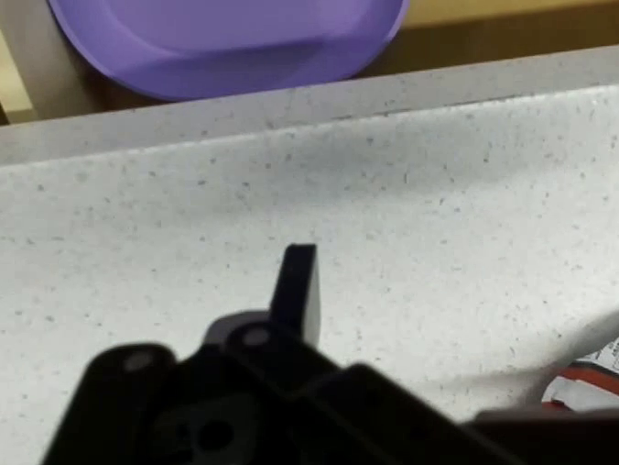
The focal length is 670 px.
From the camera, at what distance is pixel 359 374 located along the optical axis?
0.326ft

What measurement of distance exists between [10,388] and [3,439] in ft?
0.122

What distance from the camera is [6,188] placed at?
0.258m

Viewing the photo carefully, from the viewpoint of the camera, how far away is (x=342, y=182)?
0.852ft

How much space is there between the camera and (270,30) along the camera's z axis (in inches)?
14.64

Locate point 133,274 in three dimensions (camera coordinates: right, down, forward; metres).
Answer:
(-0.071, 0.017, 0.283)

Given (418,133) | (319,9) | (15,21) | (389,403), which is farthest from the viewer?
(319,9)

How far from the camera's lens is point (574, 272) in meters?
0.291

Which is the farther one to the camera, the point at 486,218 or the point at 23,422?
the point at 23,422

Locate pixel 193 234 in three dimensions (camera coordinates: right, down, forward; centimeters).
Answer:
(-4.5, 0.0, 27.2)

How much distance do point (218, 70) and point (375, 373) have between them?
29.8 centimetres

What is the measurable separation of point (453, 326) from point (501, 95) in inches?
4.47

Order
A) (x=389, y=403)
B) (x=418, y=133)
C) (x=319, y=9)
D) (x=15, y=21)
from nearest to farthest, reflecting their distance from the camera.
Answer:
(x=389, y=403), (x=418, y=133), (x=15, y=21), (x=319, y=9)

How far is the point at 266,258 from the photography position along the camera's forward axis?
28.0cm

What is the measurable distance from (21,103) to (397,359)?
0.675ft

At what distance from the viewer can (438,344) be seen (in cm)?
31.5

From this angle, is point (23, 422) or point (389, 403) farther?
point (23, 422)

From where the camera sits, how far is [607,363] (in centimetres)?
30.3

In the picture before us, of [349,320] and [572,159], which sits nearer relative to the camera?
[572,159]

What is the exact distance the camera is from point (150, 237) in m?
0.272

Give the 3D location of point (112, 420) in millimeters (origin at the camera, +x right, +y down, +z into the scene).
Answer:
(-28, 27, 100)

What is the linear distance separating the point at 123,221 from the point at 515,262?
163mm
